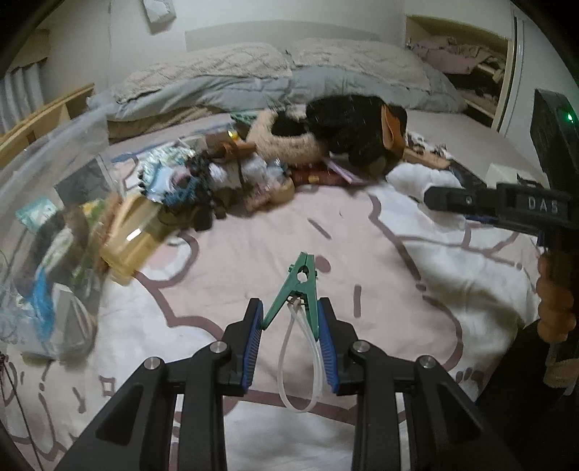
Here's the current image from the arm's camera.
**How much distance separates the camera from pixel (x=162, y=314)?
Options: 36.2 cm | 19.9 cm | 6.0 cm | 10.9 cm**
19.9 cm

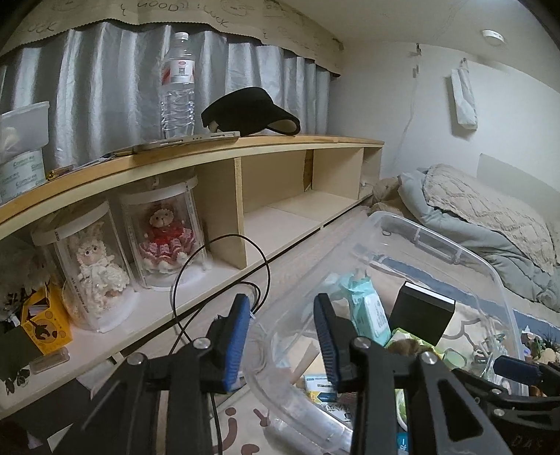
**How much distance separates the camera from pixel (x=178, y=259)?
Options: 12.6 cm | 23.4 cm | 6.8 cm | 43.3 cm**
43.3 cm

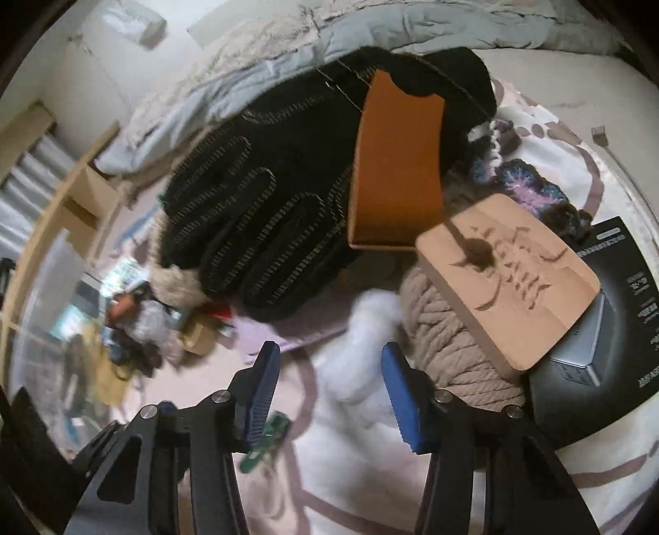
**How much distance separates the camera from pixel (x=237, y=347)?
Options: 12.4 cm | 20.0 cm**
20.0 cm

